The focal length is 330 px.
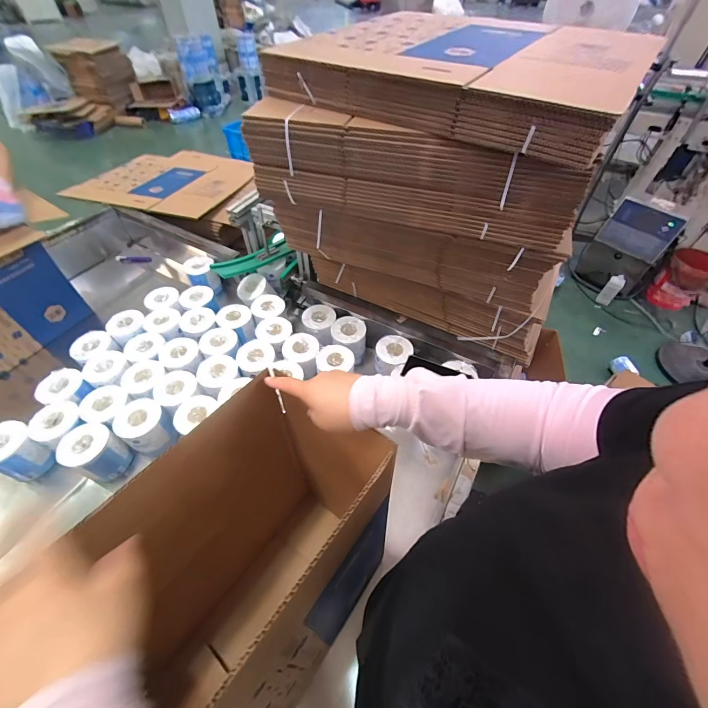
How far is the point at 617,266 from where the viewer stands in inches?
87.78

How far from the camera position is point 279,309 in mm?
950

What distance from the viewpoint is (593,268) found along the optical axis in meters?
2.287

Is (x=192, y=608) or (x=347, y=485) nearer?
(x=347, y=485)

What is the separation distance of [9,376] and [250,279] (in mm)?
740

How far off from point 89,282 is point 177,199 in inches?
18.78

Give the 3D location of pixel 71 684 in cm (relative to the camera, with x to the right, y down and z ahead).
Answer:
(-16.2, 18.9, 19.1)

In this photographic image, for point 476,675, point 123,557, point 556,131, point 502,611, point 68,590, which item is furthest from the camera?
point 556,131

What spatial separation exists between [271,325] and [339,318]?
18.5cm

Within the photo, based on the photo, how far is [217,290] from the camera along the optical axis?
1.158 meters

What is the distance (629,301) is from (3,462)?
3046 millimetres

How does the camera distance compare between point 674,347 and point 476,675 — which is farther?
point 674,347

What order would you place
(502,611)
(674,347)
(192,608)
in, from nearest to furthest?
(502,611)
(192,608)
(674,347)

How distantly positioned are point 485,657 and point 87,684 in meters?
0.228

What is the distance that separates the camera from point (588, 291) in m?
2.274

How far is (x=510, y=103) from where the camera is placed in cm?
43.6

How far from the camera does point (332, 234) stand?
29.35 inches

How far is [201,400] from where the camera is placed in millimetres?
763

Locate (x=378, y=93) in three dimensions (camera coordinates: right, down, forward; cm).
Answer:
(3.8, -40.9, 52.4)

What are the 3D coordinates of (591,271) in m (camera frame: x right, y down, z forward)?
(1.635, -0.571, 2.302)

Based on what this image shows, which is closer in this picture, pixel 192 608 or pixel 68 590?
pixel 68 590

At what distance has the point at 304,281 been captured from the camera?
40.83 inches
